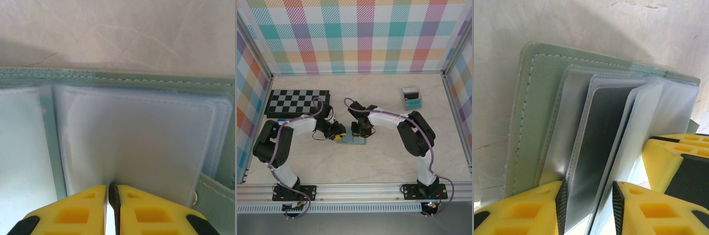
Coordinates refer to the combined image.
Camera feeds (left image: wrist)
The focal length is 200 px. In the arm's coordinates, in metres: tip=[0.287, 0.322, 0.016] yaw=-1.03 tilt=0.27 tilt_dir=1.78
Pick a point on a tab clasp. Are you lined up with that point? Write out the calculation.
Tab clasp: at (230, 199)
Where the gripper would land: (111, 194)
Offset right in the picture ≈ 0.045 m
Offset up in the picture ≈ 0.015 m (as if seen from straight overhead; perspective puts the point's pixel below the landing spot)
Picture right, in the arm's axes = (cos(yaw), sin(yaw)) = (cos(-1.03), sin(-1.03)) = (0.515, -0.857)
Picture up, in the arm's axes = (-sin(yaw), cos(yaw)) = (0.857, 0.515)
Move = offset right * picture right + offset up * picture up = 0.045 * (0.515, -0.857) + 0.015 * (0.857, 0.515) = (0.036, -0.031) m
Target = tip + move = (0.287, 0.322) + (0.036, -0.031) = (0.323, 0.291) m
Distance to move = sqrt(0.036^2 + (-0.031)^2) = 0.048 m
Lined up (within 0.02 m)? 0.048 >= 0.02, so no
